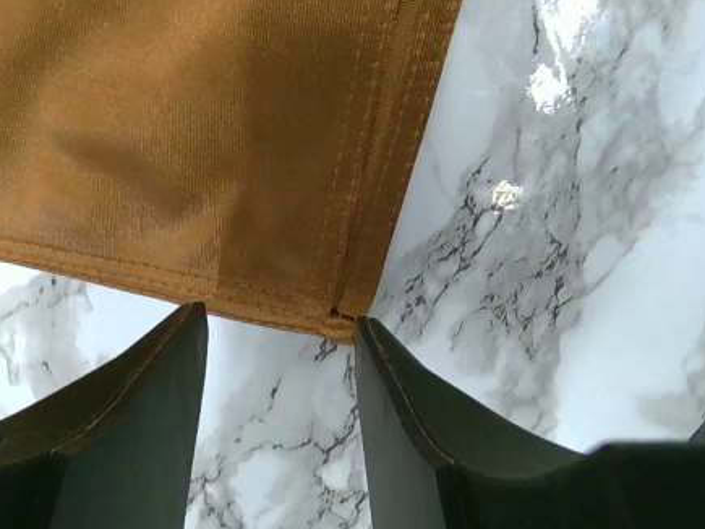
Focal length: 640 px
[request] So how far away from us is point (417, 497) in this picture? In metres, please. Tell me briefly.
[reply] Roughly 0.065 metres from the viewpoint.
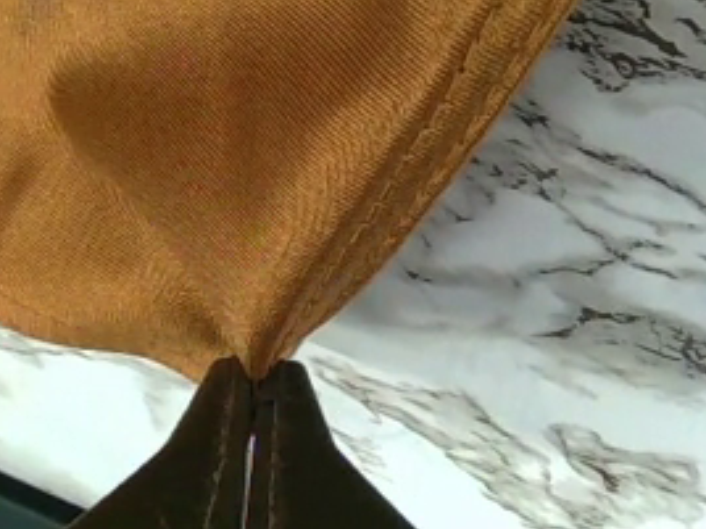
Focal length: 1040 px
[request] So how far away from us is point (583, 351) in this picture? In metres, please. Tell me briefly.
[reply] Roughly 0.155 metres from the viewpoint.
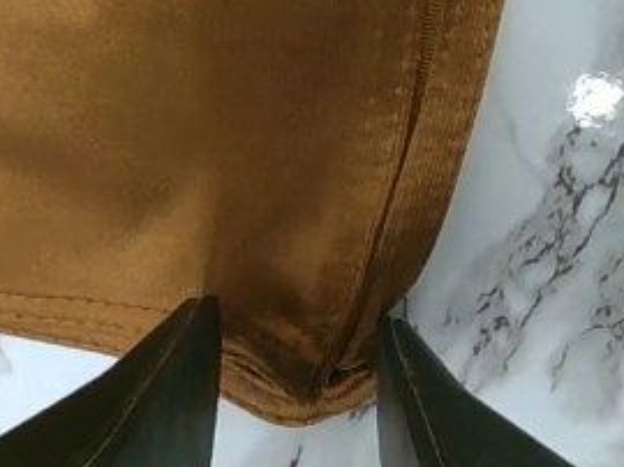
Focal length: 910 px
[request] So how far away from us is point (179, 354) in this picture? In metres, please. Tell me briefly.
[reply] Roughly 0.121 metres from the viewpoint.
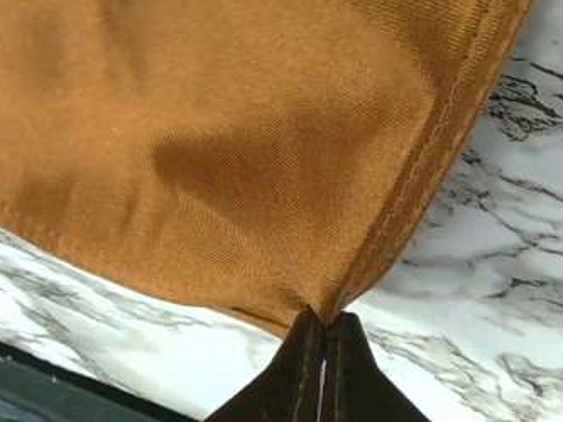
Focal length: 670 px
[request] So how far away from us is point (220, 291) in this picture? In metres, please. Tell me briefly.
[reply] Roughly 0.179 metres from the viewpoint.
